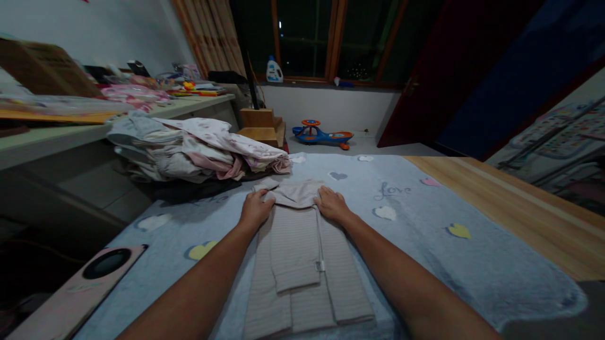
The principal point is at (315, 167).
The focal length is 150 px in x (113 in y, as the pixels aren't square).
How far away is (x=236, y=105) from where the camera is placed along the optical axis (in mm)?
1207

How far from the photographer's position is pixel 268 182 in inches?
19.46

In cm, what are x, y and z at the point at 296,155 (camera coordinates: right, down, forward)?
(-9.3, -7.8, 73.3)

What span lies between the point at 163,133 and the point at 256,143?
0.222 m

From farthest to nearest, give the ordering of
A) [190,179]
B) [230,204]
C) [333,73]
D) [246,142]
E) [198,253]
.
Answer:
[333,73]
[246,142]
[230,204]
[190,179]
[198,253]

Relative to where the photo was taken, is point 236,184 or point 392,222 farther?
point 236,184

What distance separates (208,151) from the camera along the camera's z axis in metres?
0.402

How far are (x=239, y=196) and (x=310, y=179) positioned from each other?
251 millimetres

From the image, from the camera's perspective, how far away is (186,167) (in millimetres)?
337

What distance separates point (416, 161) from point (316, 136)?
1.490 m

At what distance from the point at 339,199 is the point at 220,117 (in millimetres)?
1058

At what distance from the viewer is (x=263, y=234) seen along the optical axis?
1.133 ft

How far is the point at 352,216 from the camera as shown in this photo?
0.360m

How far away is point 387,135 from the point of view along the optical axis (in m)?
1.913

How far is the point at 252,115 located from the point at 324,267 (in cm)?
100.2

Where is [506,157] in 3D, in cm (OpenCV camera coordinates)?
(186.2, -12.7, 142.4)

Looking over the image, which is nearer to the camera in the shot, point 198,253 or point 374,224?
point 198,253

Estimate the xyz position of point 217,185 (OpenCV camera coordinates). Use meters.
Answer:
(-0.310, 0.077, 0.465)

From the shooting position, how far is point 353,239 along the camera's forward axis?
1.064 feet

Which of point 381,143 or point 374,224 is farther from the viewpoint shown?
point 381,143

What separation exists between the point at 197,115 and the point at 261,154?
1.908 feet

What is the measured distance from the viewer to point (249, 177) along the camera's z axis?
521 mm

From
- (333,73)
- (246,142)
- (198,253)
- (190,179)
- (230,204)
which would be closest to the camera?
(198,253)
